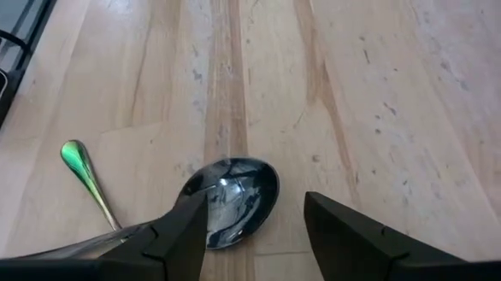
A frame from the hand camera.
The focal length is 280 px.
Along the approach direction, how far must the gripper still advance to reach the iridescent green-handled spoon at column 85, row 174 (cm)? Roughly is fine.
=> 5
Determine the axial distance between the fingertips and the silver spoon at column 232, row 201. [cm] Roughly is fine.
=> 1
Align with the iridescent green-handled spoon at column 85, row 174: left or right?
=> left
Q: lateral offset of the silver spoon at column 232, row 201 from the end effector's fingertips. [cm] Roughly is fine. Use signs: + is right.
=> -1
